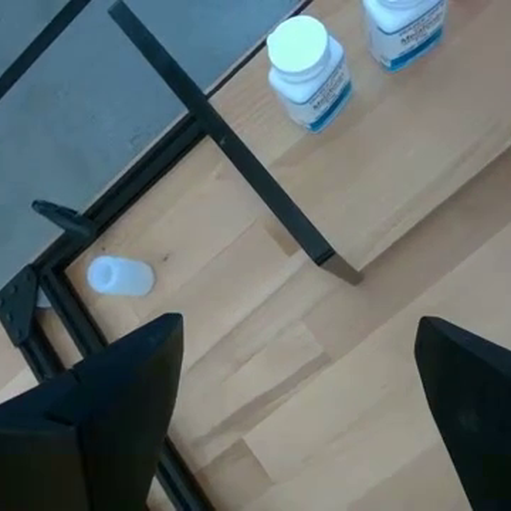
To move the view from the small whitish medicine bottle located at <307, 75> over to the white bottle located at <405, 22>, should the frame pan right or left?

right

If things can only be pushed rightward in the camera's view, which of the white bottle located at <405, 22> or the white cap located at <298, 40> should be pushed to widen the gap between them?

the white bottle

